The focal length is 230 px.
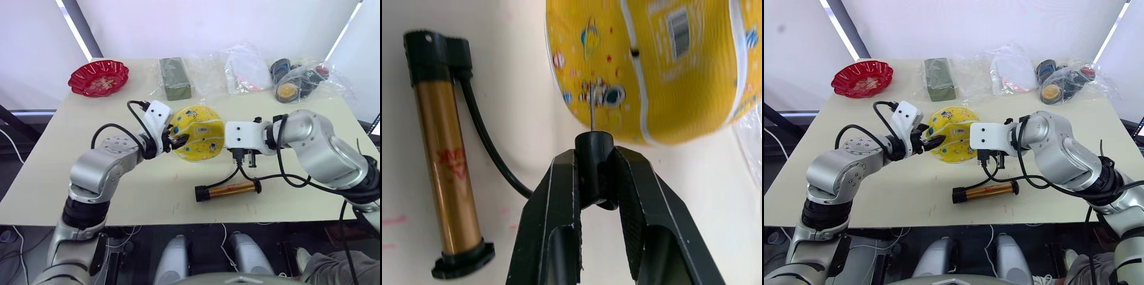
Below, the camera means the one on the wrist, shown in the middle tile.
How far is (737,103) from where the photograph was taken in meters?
0.126

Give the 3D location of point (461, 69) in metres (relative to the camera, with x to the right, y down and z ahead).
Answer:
(-0.082, -0.052, 0.173)

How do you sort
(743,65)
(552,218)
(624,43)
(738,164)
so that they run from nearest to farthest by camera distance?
(552,218), (743,65), (624,43), (738,164)

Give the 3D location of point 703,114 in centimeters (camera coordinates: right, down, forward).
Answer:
(7.7, -1.4, 13.3)

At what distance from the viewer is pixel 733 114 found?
131 millimetres

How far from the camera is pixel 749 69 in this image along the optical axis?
0.385ft

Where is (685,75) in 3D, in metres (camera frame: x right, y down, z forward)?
(0.067, -0.037, 0.135)

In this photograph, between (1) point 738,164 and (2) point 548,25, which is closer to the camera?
(2) point 548,25

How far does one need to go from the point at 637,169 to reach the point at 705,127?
8.6 cm

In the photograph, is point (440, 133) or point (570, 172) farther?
point (440, 133)

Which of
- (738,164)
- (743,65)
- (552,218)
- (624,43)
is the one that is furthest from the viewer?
(738,164)

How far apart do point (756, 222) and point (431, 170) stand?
0.425 m

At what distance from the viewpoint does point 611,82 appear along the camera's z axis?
16.5 cm

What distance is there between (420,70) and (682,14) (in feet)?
0.544

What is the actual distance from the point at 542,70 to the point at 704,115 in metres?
0.143

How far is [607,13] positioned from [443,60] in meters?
0.116

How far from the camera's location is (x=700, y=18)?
4.71 inches

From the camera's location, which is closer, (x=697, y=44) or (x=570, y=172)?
(x=570, y=172)

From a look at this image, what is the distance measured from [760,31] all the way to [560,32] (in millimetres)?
116

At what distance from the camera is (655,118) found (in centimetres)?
15.4

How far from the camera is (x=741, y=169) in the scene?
1.077 feet

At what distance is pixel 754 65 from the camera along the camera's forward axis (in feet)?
0.381

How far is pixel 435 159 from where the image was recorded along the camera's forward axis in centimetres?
15.9
